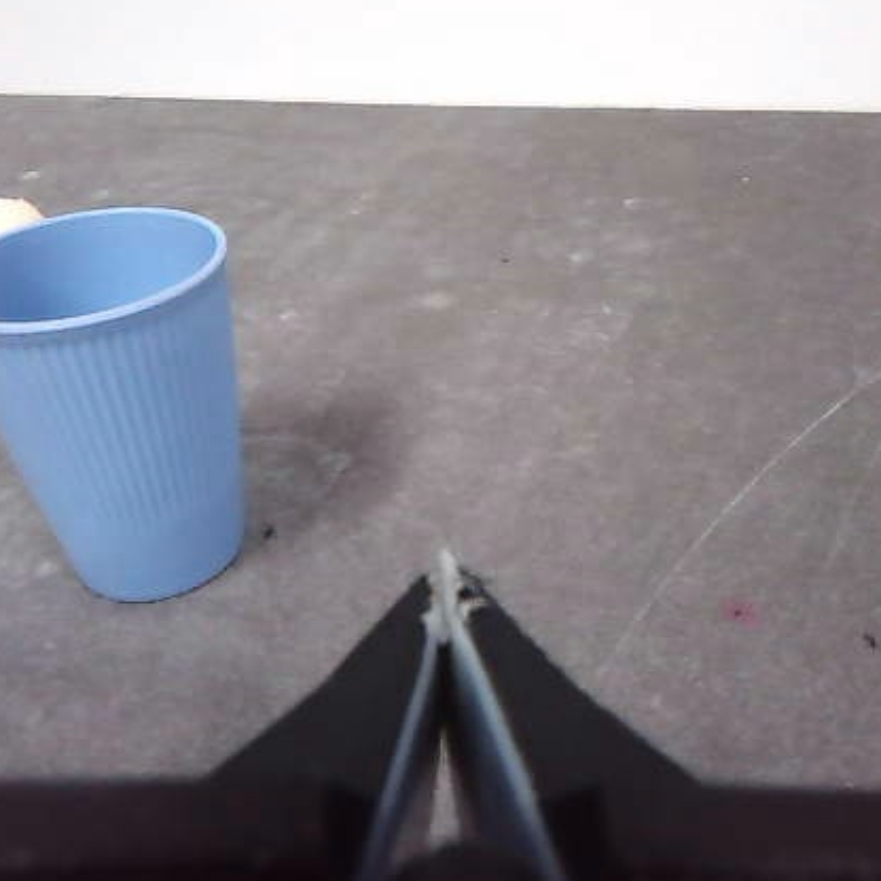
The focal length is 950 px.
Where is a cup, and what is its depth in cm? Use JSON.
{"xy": [87, 320], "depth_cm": 24.6}
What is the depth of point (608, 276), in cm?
48.5
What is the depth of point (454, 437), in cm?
37.6
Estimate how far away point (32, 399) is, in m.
0.260
